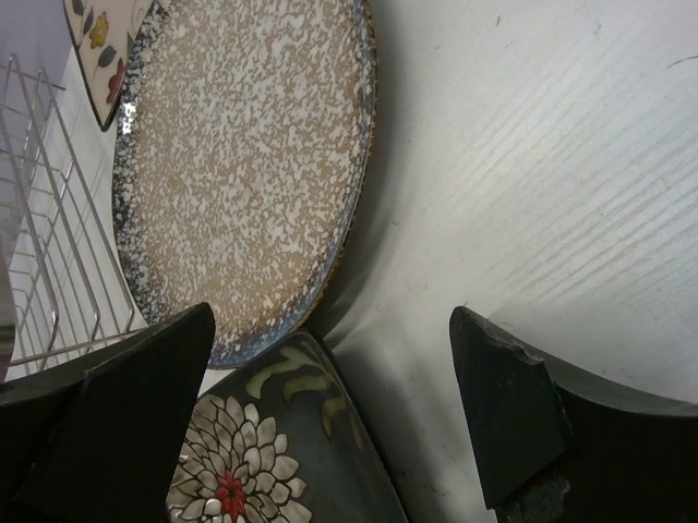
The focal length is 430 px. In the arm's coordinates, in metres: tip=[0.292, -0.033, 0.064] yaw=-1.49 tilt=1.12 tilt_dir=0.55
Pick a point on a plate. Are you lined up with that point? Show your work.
Plate: pixel (245, 130)
Going straight down, the gripper lands at: (412, 310)
Error right in the picture ≈ -0.109 m
Error up in the picture ≈ 0.103 m
Picture right, in the arm's axes = (cos(yaw), sin(yaw)) = (cos(-1.49), sin(-1.49)) = (0.081, -0.997)
Picture up, in the arm's axes = (-sin(yaw), cos(yaw)) = (0.997, 0.081)
Move = error right × picture right + error up × picture up = -0.109 × (0.081, -0.997) + 0.103 × (0.997, 0.081) = (0.094, 0.117) m
New position = tip + move = (0.292, -0.033) + (0.094, 0.117) = (0.386, 0.084) m
Distance to move = √(0.094² + 0.117²) = 0.150 m
Lined up (within 0.02 m)? 0.150 ≥ 0.02, so no
